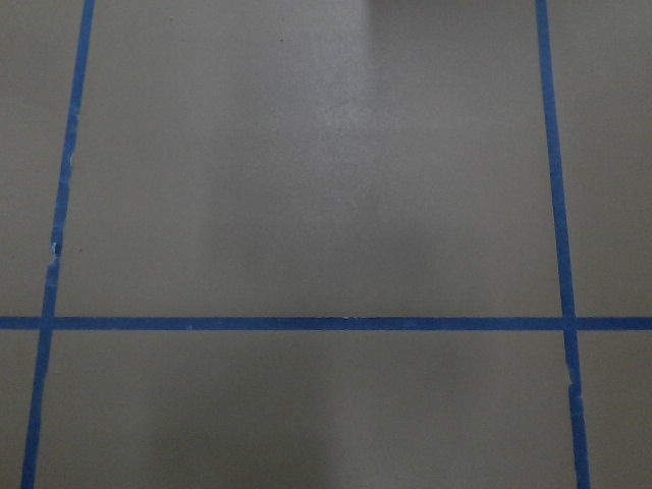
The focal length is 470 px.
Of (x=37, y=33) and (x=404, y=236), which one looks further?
(x=37, y=33)

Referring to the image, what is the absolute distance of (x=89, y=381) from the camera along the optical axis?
0.356 m

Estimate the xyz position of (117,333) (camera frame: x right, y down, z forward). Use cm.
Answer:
(-16.2, 7.0, 36.3)

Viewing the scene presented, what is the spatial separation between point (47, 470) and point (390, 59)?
0.420 meters

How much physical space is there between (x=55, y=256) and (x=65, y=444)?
144 millimetres

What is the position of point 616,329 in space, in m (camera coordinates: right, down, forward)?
(0.220, 0.066, 0.358)

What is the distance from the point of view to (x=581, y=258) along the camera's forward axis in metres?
0.368

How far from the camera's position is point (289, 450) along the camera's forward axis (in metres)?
0.345

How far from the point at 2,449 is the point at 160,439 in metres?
0.118

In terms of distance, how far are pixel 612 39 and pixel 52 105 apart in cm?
48.5

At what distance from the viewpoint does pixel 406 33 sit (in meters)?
0.410

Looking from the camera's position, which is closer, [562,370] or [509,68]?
[562,370]

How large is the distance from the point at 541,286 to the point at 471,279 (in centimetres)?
5.4

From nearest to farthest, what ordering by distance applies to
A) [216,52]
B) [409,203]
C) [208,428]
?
[208,428], [409,203], [216,52]

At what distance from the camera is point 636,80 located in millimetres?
397

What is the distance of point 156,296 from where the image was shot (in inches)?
14.49

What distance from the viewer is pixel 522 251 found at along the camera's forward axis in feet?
1.214

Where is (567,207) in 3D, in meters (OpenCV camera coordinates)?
(0.192, -0.029, 0.376)

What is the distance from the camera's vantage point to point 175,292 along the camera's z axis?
0.369m

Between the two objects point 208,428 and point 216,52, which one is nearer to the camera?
point 208,428

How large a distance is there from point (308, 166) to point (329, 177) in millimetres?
20

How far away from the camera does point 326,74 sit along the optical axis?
402 millimetres

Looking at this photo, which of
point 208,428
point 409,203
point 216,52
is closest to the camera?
point 208,428
